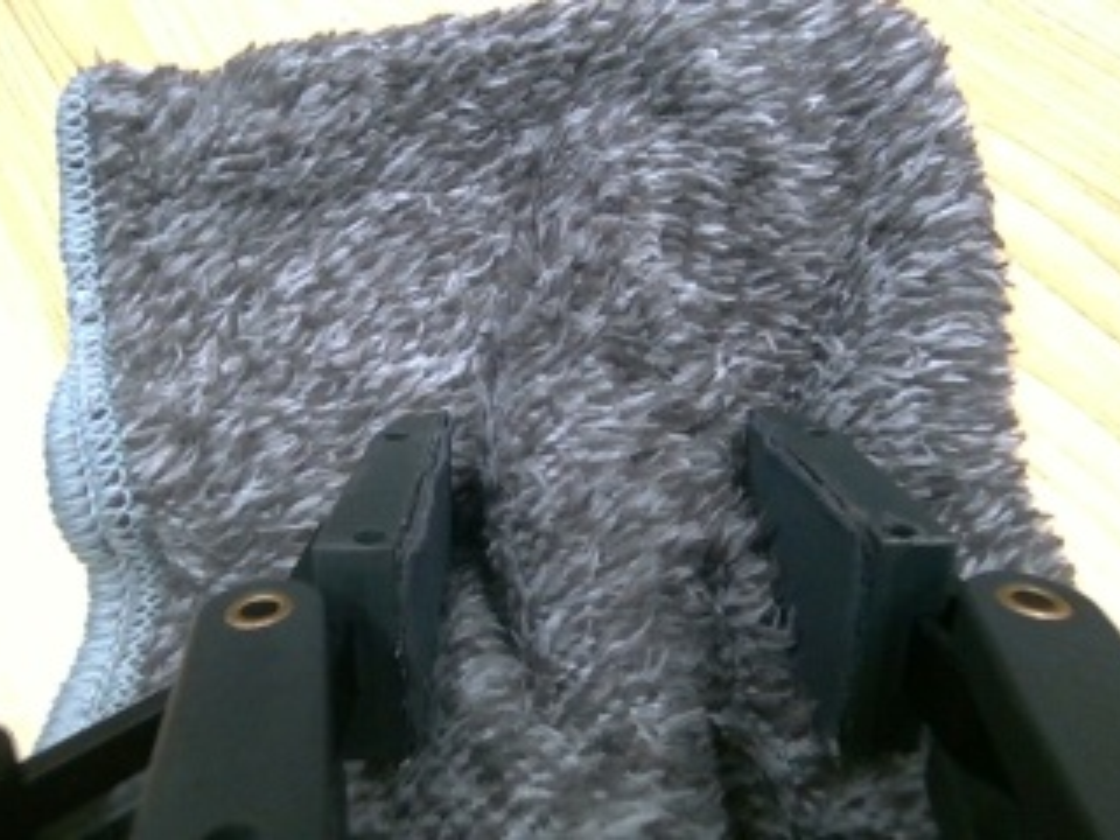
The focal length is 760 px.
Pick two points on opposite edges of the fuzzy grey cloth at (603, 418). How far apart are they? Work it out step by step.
Real size ≈ 12.8 cm
Opposite edges: (50, 418), (1013, 418)
Size in pixels = 1013 − 50 = 963 px
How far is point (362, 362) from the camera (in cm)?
11.0
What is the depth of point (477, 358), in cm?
11.0
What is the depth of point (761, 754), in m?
0.081
